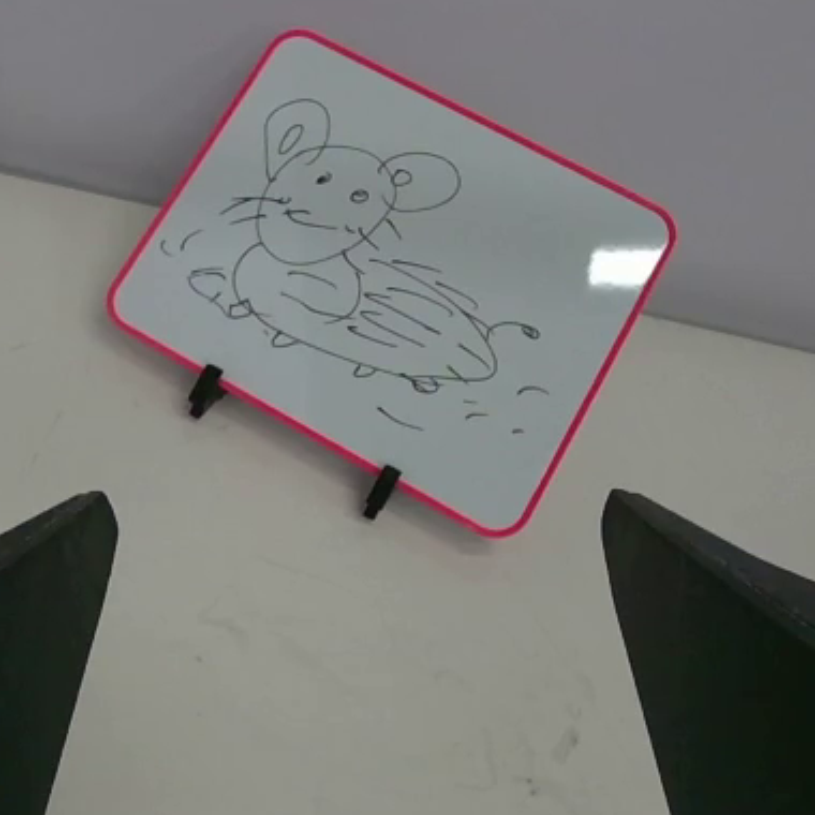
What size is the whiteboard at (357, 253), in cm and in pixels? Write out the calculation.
Physical size: about 34.8 cm
Edge pixels: (193, 164), (598, 385)
Apparent size = sqrt((598 - 193)^2 + (385 - 164)^2) = 461 px
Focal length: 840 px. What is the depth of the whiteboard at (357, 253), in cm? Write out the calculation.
Depth = focal length * physical size / apparent size = 840 * 34.8 / 461 = 63.4 cm
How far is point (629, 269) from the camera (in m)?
0.62
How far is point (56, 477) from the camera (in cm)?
54.8
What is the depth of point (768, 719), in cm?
8.9
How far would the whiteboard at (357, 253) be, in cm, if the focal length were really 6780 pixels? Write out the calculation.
Depth = focal length * physical size / apparent size = 6780 * 34.8 / 461 = 511.8 cm
